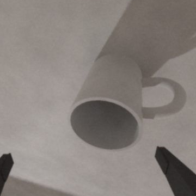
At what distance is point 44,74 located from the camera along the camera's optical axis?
0.228 metres

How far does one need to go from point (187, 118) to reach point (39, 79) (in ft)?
0.698

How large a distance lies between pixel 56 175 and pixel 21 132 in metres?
0.160

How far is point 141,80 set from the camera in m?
0.180

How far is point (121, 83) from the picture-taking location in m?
0.144

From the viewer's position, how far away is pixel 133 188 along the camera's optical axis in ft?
1.203

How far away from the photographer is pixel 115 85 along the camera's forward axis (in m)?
0.138

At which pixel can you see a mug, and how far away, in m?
(122, 91), 0.135 m

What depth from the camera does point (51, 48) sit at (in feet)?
0.662

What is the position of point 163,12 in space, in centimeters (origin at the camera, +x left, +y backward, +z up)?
(-6.1, -15.9, 8.1)

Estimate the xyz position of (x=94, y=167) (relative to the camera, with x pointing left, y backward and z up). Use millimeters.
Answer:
(10, -350, -149)

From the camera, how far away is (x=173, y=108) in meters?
0.136

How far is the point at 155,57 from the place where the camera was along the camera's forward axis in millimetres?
185
